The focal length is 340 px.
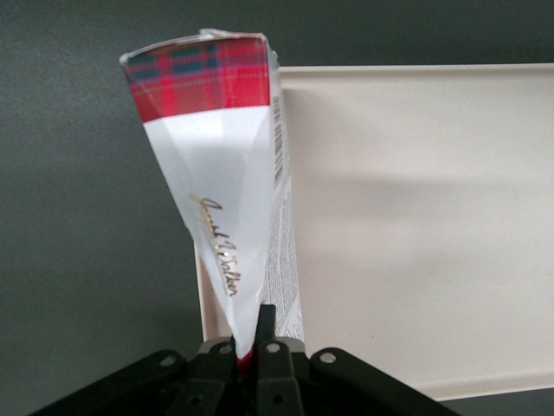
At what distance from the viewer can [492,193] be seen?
0.253m

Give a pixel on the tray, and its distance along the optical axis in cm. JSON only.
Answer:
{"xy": [415, 226], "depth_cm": 25.1}

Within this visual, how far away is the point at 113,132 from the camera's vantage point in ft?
0.704

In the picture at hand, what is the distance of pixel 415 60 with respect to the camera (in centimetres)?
23.0

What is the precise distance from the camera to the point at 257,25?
8.52 inches

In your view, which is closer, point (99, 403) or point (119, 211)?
point (99, 403)

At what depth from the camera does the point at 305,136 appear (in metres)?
0.229

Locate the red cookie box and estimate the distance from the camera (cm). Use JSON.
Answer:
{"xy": [216, 165], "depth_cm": 10.4}

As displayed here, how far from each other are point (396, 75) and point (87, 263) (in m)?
0.247

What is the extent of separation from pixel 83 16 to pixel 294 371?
23.2 cm

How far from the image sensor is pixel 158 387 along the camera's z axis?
101mm

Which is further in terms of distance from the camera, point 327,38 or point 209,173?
point 327,38

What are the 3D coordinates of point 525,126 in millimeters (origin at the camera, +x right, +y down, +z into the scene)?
(181, -63, 245)

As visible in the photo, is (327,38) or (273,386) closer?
(273,386)

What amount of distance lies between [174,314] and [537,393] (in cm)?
31.7

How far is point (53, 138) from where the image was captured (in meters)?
0.210

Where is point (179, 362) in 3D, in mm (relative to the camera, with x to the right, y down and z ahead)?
(-32, 48, 108)

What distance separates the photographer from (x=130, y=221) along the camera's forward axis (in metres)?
0.226

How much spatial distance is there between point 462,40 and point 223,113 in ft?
0.704
